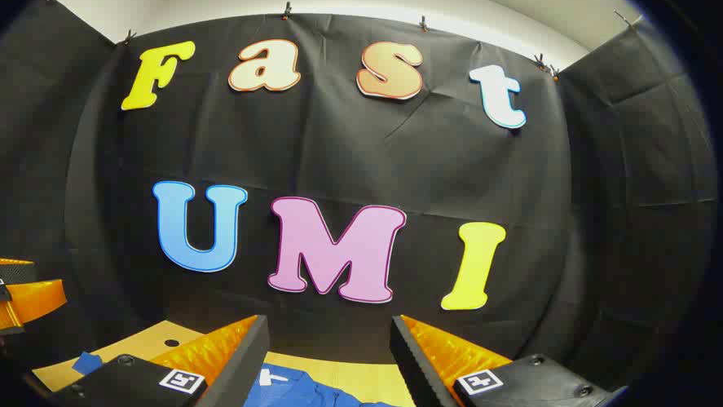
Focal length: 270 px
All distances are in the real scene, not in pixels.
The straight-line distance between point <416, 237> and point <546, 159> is 21.2 in.
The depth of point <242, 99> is 25.0 in.
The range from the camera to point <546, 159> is 27.1 in.
